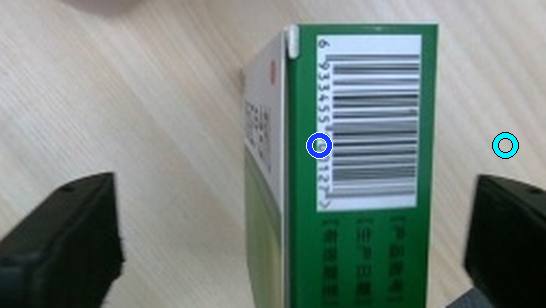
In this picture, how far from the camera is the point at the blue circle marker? 8.9 centimetres
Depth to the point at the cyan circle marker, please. 24.0 centimetres
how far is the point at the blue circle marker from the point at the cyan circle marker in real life 18.4 centimetres
